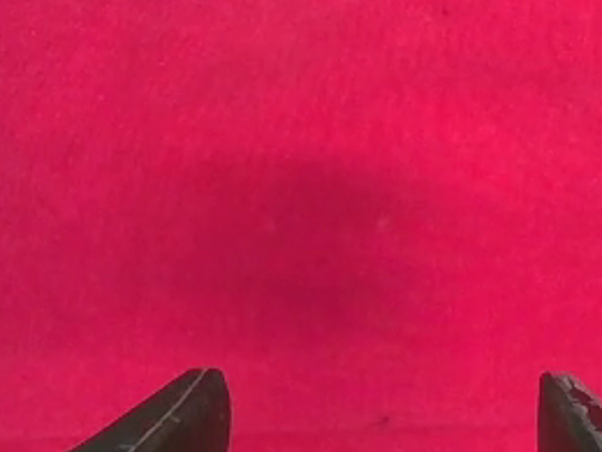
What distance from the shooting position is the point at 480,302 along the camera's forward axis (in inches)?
8.03

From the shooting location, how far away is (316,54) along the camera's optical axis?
0.614 ft

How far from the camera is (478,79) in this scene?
0.19m

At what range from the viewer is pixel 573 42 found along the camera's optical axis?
0.19m

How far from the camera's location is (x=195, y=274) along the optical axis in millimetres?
197

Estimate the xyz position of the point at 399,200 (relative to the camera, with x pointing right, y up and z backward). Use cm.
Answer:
(2.2, 0.6, -19.7)

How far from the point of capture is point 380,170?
19.5 cm

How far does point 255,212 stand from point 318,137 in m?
0.02

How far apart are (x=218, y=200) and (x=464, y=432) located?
8.1 centimetres

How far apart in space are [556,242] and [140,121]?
9.5 centimetres

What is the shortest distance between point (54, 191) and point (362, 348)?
73mm

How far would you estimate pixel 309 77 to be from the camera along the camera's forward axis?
18.8 cm

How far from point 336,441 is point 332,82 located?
0.274 ft

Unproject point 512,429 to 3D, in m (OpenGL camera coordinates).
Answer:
(0.051, -0.050, -0.214)

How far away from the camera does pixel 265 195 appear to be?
0.19m

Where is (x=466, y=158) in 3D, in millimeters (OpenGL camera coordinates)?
(36, 15, -196)

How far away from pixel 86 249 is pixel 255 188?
0.04m

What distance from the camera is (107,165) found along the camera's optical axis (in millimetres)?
189
